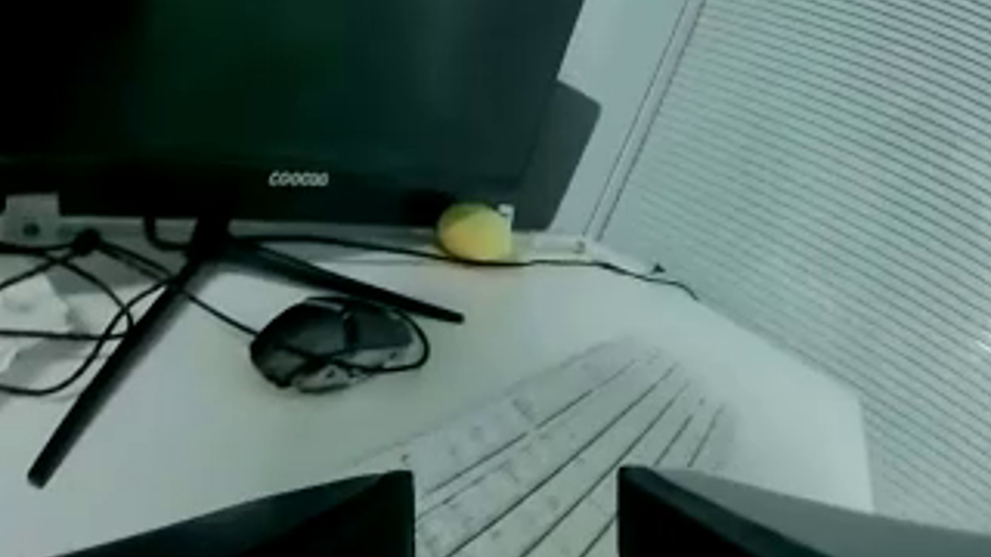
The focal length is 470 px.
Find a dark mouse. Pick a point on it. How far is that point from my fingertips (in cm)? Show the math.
Where the fingertips would meet: at (563, 456), depth: about 11.0 cm
Dark mouse: at (342, 338), depth: about 27.3 cm
Ahead = object depth - fingertip depth = 27.3 - 11.0 = 16.3 cm
Right of the fingertips: about -12.4 cm
Down from the fingertips: about 0.6 cm
Distance = sqrt(ahead^2 + right^2 + down^2) = sqrt(16.3^2 + (-12.4)^2 + 0.6^2) = 20.5 cm
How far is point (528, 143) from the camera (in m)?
0.520
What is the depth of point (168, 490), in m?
0.165
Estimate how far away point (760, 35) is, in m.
0.822
